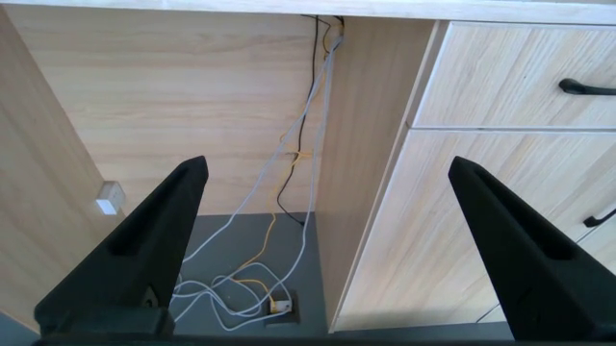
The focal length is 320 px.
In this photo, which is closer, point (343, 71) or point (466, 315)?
point (343, 71)

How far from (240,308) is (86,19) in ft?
2.935

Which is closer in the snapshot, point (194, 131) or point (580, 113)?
point (580, 113)

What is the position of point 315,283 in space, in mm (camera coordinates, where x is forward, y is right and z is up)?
(1110, 22, -345)

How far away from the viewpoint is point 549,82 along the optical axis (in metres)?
0.358

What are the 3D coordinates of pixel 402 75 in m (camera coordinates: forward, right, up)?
(0.391, 0.115, 0.132)

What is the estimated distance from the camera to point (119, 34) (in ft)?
2.492

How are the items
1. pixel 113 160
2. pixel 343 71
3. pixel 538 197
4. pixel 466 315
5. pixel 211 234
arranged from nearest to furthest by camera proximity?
pixel 538 197 < pixel 343 71 < pixel 466 315 < pixel 113 160 < pixel 211 234

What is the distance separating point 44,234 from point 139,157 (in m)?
0.326

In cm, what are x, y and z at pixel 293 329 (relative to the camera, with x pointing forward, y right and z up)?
(102.1, -5.0, -46.3)

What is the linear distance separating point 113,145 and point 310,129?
610 mm

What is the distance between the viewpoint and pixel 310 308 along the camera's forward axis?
1059mm

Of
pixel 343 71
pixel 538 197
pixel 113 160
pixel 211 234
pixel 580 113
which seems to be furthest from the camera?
pixel 211 234

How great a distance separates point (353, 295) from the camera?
0.754 metres

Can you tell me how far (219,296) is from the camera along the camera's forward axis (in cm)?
106.5

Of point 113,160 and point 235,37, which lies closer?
point 235,37

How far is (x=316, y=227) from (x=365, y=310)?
44.5 cm

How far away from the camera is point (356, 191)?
24.61 inches

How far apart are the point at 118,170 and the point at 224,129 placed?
39.9 cm

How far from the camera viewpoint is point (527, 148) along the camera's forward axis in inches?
17.03

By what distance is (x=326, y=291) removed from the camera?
1.025 meters

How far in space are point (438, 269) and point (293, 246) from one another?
23.63 inches

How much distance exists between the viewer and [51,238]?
2.733 ft
